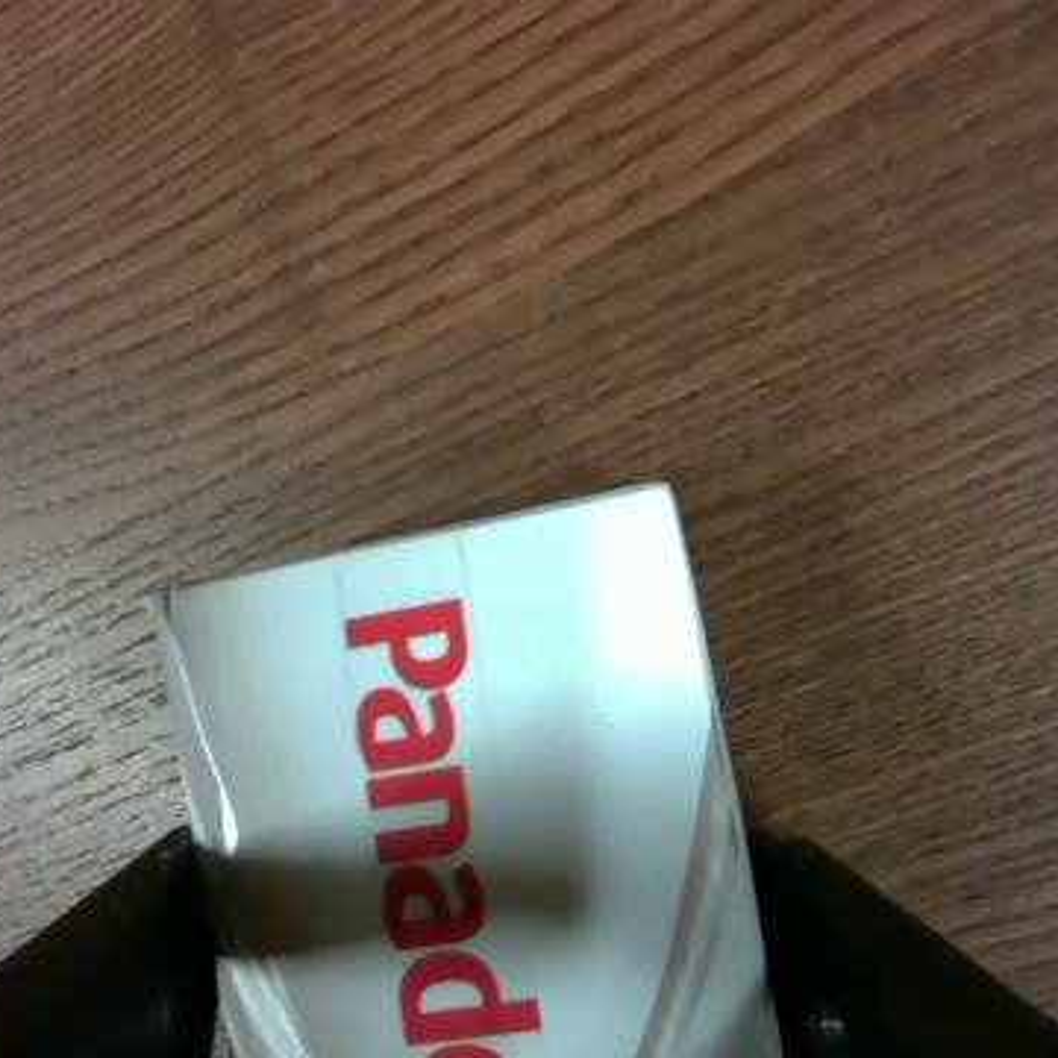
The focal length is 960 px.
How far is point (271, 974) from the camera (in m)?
0.078
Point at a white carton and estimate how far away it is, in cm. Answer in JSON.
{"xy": [456, 759], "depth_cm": 7.5}
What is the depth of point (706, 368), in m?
0.103
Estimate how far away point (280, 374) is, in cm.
11.6
